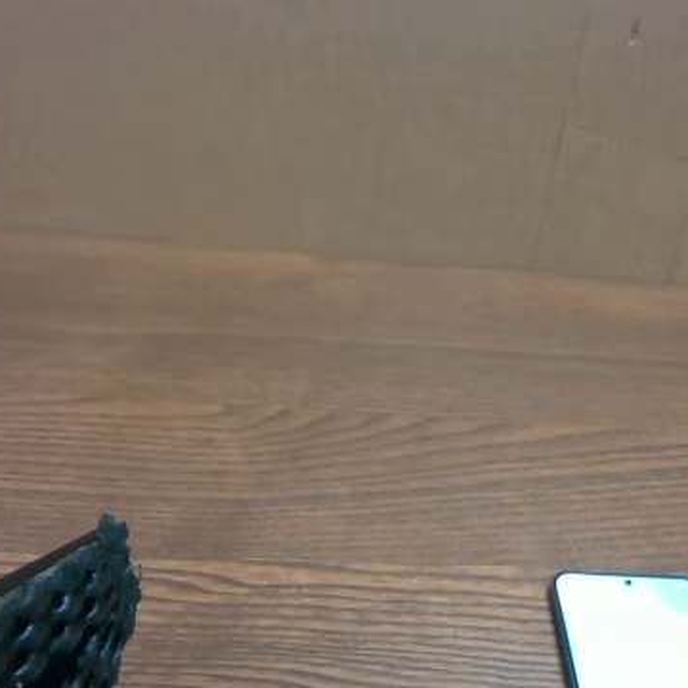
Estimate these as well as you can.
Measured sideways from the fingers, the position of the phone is 3.6 inches right.
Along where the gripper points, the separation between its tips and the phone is 4.5 inches.
